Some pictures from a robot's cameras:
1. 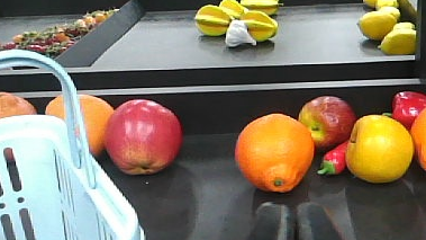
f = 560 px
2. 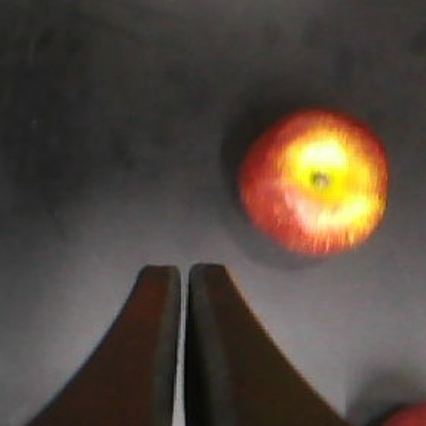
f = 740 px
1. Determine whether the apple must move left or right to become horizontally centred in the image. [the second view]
left
